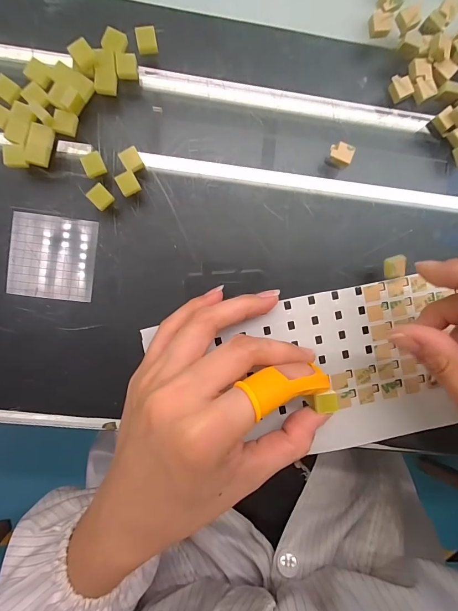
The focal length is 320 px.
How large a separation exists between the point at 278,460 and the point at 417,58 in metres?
0.23

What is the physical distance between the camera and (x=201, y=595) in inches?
9.38

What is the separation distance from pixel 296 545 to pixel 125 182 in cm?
31.9

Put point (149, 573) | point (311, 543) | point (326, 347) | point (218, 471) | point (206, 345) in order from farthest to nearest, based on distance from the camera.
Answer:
1. point (311, 543)
2. point (149, 573)
3. point (326, 347)
4. point (206, 345)
5. point (218, 471)

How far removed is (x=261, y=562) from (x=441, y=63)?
387mm

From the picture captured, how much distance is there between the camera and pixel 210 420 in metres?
0.12

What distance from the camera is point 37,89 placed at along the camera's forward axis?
0.543ft

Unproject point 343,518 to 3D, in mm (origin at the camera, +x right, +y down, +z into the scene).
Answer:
(103, 193, 285)

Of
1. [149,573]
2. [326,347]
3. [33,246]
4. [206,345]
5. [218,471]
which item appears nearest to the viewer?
[218,471]

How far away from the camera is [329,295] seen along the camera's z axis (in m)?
0.18

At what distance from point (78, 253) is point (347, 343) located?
2435 mm

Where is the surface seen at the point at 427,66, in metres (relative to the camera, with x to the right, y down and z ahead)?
(0.114, -0.137, 0.180)

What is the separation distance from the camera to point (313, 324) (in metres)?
0.18

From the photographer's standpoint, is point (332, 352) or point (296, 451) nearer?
point (296, 451)

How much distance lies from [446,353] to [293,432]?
3.11 inches

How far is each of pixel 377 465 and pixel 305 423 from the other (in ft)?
0.72

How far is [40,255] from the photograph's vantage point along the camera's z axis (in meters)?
2.21

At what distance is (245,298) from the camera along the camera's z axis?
167 mm

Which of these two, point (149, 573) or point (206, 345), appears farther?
point (149, 573)

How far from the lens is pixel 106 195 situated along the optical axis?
0.17 metres

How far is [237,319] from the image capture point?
164 millimetres

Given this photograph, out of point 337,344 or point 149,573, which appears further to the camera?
point 149,573

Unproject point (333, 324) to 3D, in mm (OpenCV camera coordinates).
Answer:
(62, 11, 186)
